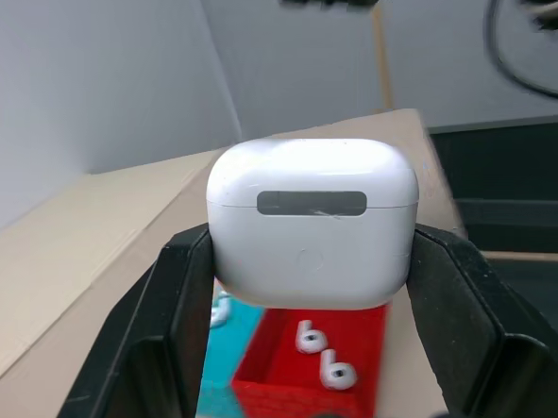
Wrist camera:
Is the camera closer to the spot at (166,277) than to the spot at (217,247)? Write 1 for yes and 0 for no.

1

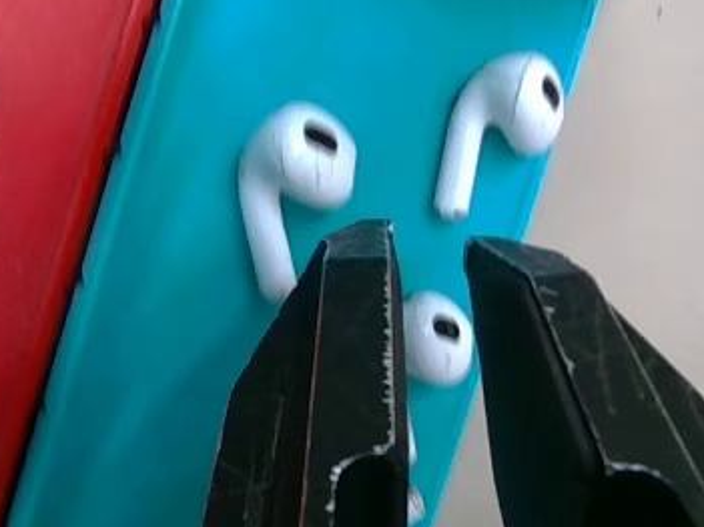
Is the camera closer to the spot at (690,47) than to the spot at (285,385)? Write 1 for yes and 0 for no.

0

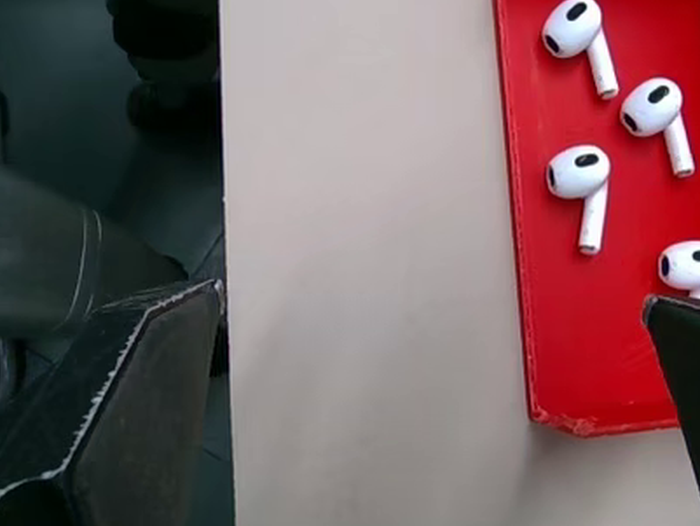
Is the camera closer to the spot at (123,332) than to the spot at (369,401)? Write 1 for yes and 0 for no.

1

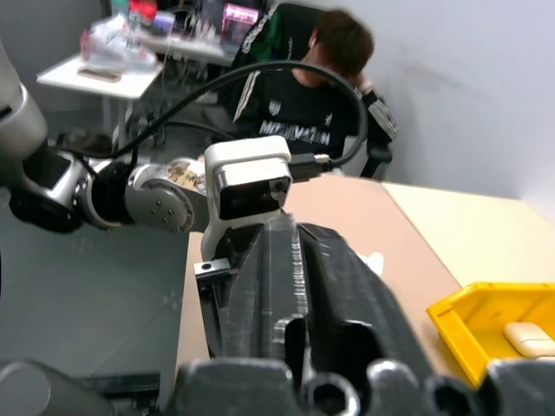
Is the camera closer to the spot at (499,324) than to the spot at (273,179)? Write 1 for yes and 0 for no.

0

